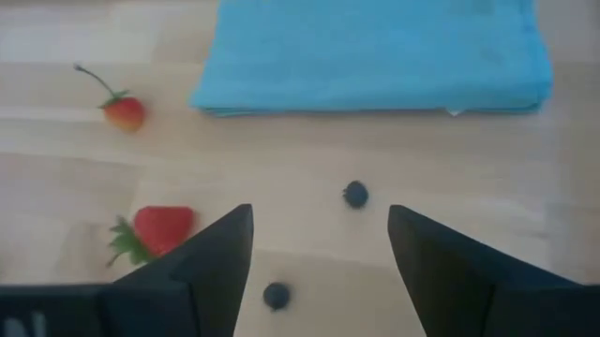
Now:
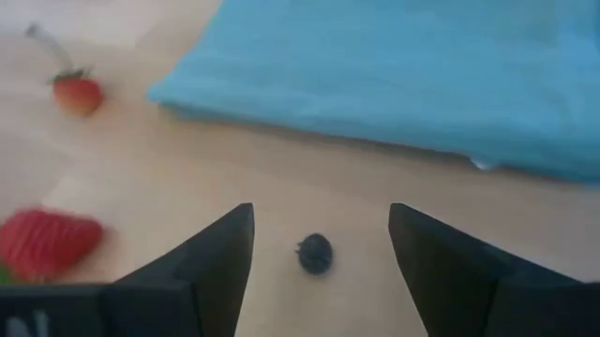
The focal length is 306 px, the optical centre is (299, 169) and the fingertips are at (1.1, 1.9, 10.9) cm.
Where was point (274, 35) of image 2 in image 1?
[275, 32]
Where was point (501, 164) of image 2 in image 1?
[467, 109]
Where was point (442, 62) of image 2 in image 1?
[413, 36]
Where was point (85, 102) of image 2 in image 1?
[135, 118]
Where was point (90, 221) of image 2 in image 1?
[185, 208]
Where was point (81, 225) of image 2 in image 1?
[182, 211]
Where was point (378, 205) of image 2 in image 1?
[392, 154]
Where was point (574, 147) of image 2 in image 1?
[512, 91]
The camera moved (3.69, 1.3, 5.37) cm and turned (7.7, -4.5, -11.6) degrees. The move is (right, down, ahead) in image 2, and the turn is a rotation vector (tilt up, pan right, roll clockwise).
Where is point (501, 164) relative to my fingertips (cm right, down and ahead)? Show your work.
Match in image 1: (467, 109)
Lens distortion: small
Corrected for the turn = (467, 109) rotated by (-7.7, 4.5, 11.6) degrees = (503, 187)
Disparity in y = 187 - 164 = 23 px
Pixels from centre = 187 - 169 = 18 px
Depth = (focal length * move down - pixels from centre * move ahead) / disparity = (306 * 1.3 - 18 * 5.37) / 23 = (397.8 - 96.66) / 23 = 301.14 / 23 = 13.1 cm
Right of the camera = (x - centre x) * depth / focal length = (501 - 299) * 13.1 / 306 = 8.6 cm
Down from the camera = (y - centre y) * depth / focal length = (164 - 169) * 13.1 / 306 = -0.2 cm
Offset = (right, down, depth) - fingertips = (8.6, -0.2, 13.1) - (1.1, 1.9, 10.9) = (7.5, -2.1, 2.2) cm
Between the fingers? no
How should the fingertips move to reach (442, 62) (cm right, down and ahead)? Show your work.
Match in image 1: (413, 36)
Lens distortion: small
Corrected for the turn = (413, 36) rotated by (-7.7, 4.5, 11.6) degrees = (456, 106)
Disparity in y = 106 - 62 = 44 px
Pixels from centre = 106 - 169 = -63 px
Depth = (focal length * move down - pixels from centre * move ahead) / disparity = (306 * 1.3 - (-63) * 5.37) / 44 = (397.8 - (-338.31)) / 44 = 736.11 / 44 = 16.7 cm
Right of the camera = (x - centre x) * depth / focal length = (442 - 299) * 16.7 / 306 = 7.8 cm
Down from the camera = (y - centre y) * depth / focal length = (62 - 169) * 16.7 / 306 = -5.8 cm
Offset = (right, down, depth) - fingertips = (7.8, -5.8, 16.7) - (1.1, 1.9, 10.9) = (6.7, -7.7, 5.8) cm
Between the fingers? no
